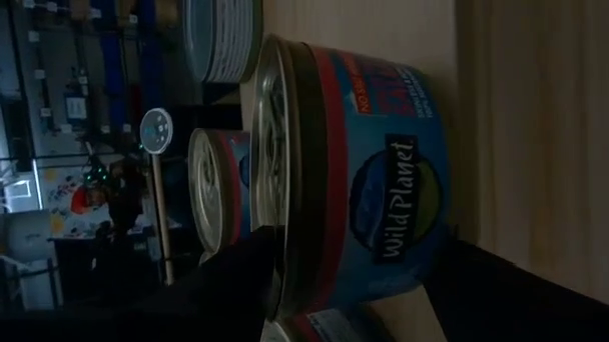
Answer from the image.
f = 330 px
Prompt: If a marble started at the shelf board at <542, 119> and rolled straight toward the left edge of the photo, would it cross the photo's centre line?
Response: yes

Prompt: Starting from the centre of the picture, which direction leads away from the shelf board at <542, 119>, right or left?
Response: left

